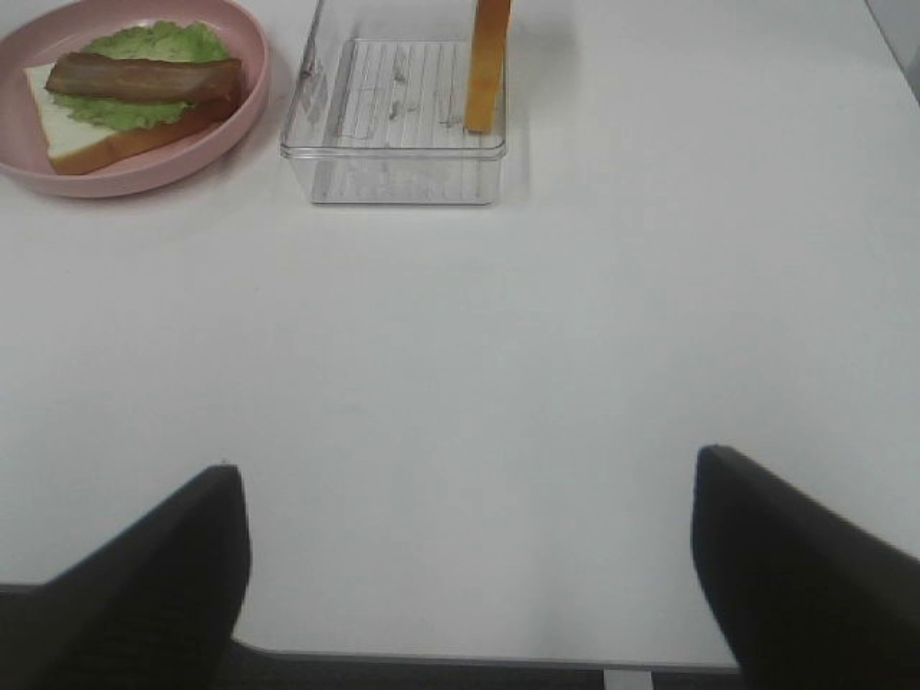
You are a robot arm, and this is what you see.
Q: Determine the physical width of the sandwich at x=145, y=86. Give it in cm. Number only.
A: 12.9
Q: If you measured straight from the cheese at x=486, y=86 to the plate at x=68, y=28 with a ruler, what would you get? Give it in cm. Number only.
A: 32.6
Q: Which has more distance from the camera: the cheese at x=486, y=86 or the plate?
A: plate
Q: How much distance separates the camera from the sandwich at x=145, y=86? Give it in cm. Number only.
A: 46.1
